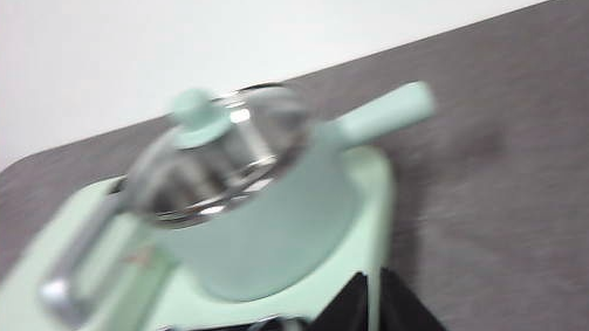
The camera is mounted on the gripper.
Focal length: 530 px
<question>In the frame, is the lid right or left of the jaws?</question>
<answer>Left</answer>
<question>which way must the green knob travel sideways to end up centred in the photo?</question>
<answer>Right</answer>
